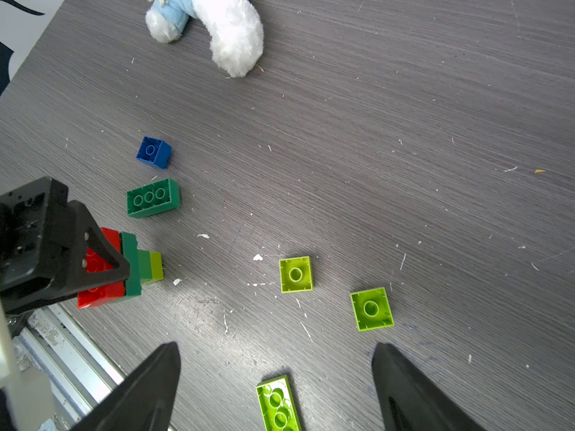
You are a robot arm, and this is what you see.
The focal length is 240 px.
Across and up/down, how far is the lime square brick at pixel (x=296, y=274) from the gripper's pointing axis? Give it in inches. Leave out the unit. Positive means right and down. [+0.5, +2.9]
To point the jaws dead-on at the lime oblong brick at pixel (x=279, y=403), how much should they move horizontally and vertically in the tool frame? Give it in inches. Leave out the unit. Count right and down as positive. [-0.1, +6.7]
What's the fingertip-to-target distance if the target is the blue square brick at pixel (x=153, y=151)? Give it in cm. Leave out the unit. 30.9
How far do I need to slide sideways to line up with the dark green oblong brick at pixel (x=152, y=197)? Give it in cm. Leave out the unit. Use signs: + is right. -16.3
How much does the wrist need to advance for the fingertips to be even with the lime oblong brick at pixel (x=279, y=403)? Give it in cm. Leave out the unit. 7.4
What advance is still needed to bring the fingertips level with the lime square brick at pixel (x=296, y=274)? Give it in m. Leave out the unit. 0.137
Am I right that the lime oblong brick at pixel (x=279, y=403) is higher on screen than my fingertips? no
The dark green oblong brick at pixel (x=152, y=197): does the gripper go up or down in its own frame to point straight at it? down
